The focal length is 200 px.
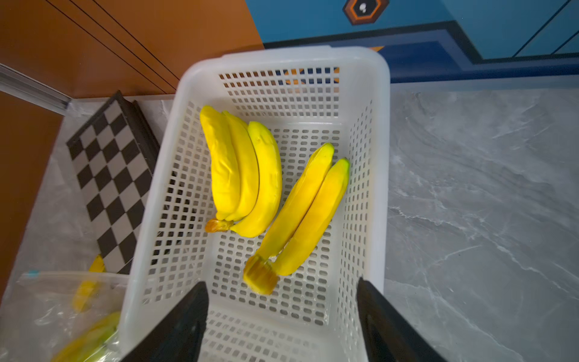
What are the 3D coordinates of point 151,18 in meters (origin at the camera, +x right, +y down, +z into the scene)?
(-0.184, -0.205, 0.283)

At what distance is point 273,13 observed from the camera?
0.826ft

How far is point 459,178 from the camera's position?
0.859 ft

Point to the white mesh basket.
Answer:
[380,188]

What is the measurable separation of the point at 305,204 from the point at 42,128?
716mm

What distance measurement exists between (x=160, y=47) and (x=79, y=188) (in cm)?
35.4

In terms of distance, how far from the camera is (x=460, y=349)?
0.746 feet

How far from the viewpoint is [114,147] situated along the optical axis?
389 mm

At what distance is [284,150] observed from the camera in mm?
326

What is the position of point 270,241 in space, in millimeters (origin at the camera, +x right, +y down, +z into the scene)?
(-16, 75, 252)

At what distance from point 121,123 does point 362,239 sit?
0.467 metres

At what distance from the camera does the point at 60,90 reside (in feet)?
1.678

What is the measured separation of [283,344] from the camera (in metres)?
0.244

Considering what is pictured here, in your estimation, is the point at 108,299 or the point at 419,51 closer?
the point at 419,51

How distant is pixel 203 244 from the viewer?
31.2cm

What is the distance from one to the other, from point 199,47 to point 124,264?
346 millimetres

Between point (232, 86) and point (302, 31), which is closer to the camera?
point (302, 31)

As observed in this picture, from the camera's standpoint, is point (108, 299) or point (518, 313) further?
point (108, 299)
